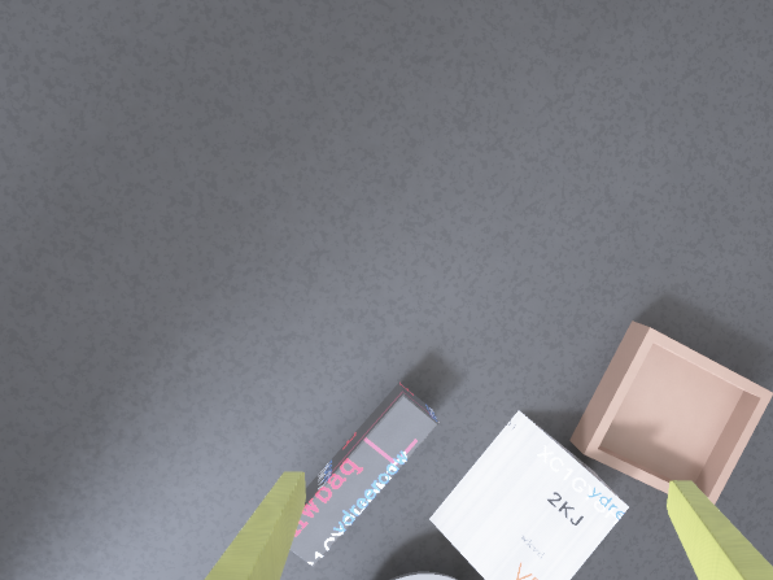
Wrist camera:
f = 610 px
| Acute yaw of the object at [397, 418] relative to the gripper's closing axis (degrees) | 49 |
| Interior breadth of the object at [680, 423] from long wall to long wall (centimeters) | 6.4 |
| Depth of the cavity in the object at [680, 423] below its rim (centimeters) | 1.4 |
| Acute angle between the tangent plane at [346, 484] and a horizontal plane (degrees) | 0 |
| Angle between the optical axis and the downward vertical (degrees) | 8 |
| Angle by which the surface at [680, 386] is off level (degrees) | 0 |
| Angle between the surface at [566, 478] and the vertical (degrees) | 52 |
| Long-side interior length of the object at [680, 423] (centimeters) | 7.3 |
